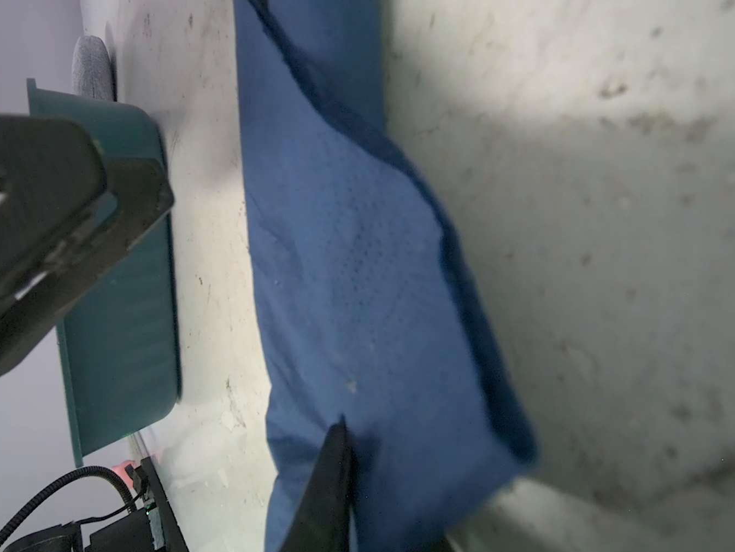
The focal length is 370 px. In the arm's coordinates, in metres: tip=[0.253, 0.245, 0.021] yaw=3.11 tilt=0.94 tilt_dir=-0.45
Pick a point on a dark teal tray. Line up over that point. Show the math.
Dark teal tray: at (123, 309)
Going straight down, the gripper lands at: (383, 425)
Error right in the image ≈ -0.207 m
Error up in the image ≈ -0.016 m, ignoring height (the point only appears above the landing spot because of the viewpoint)
Image right, in the arm's axes = (cos(yaw), sin(yaw)) = (cos(3.11), sin(3.11)) = (-1.000, 0.032)
Image up, in the arm's axes = (-sin(yaw), cos(yaw)) = (-0.032, -1.000)
Move = error right · image right + error up · image up = -0.207 · (-1.000, 0.032) + (-0.016) · (-0.032, -1.000) = (0.208, 0.009) m
New position = tip + move = (0.253, 0.245) + (0.208, 0.009) = (0.461, 0.254) m
Length of the move = √(0.208² + 0.009²) = 0.208 m
Lined up before the move (within 0.02 m)? 0.208 ≥ 0.02, so no
